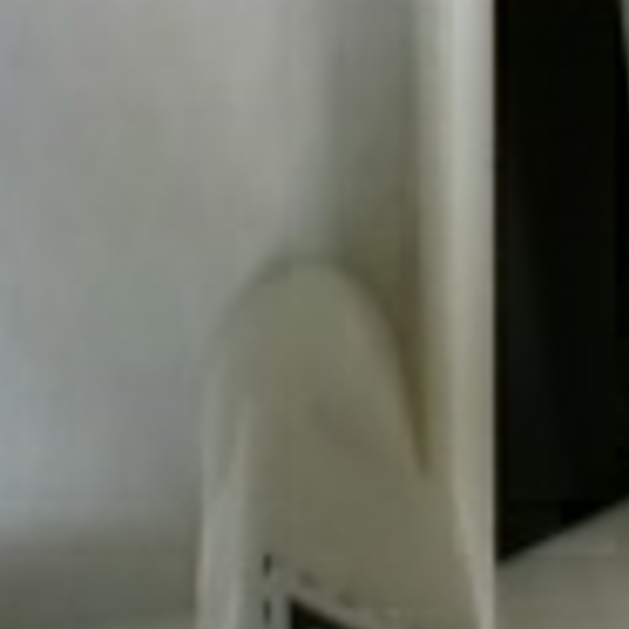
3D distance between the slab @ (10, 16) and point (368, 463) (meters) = 0.063
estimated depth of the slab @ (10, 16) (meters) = 0.152
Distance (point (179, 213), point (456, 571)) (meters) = 0.053
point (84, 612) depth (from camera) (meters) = 0.182
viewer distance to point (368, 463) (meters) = 0.142
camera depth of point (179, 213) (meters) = 0.163
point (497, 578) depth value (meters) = 0.186
